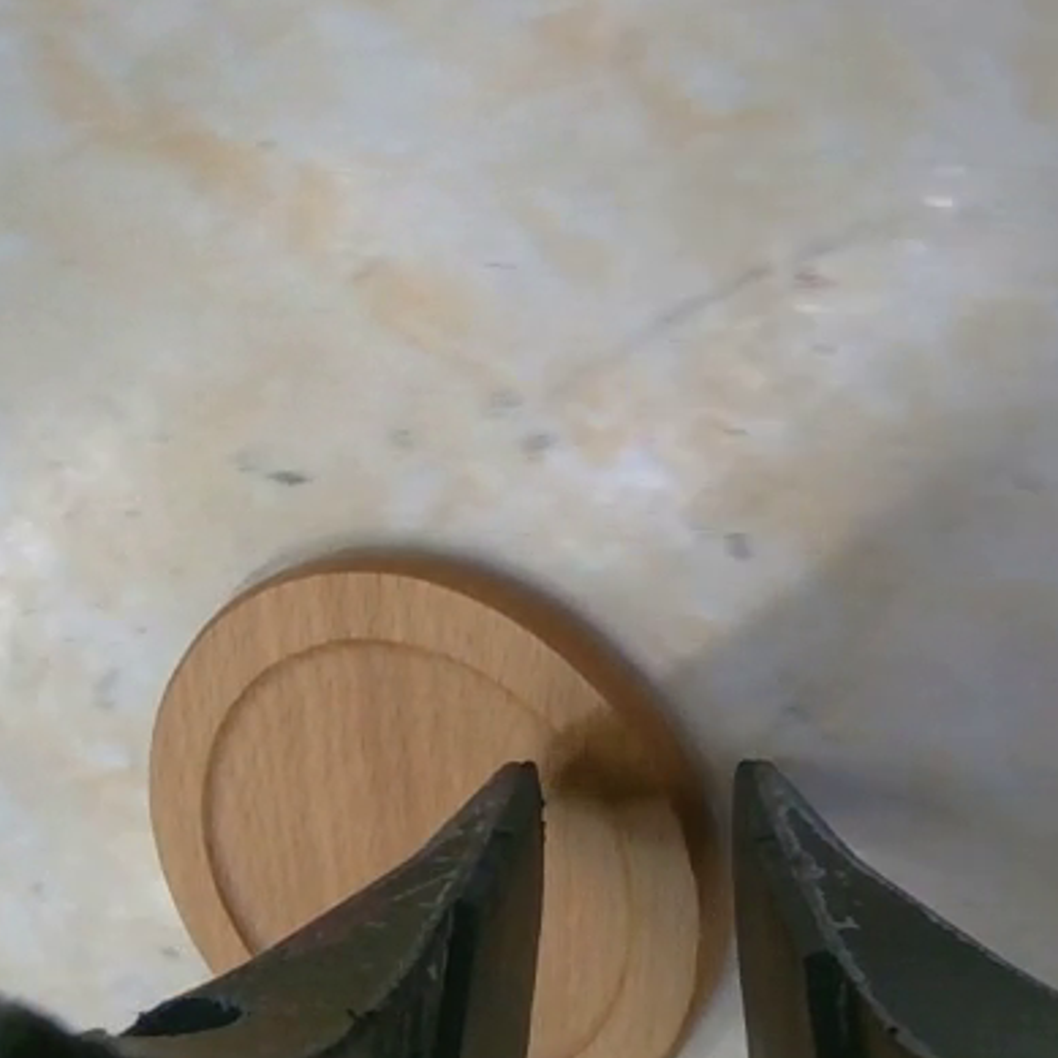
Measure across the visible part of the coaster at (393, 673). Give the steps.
Actual span ~ 8.8 cm
Edges: (175, 673), (717, 963)
Span in pixels = sqrt((717 - 175)**2 + (963 - 673)**2) = 615 px
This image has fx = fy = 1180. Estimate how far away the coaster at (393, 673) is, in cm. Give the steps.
Distance from the camera = focal length * actual span / span in pixels = 1180 * 8.8 / 615 = 16.9 cm
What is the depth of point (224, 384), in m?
0.160
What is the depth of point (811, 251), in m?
0.129
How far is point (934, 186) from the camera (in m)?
0.123
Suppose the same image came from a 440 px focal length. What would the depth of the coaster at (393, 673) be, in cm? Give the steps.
Distance from the camera = focal length * actual span / span in pixels = 440 * 8.8 / 615 = 6.3 cm
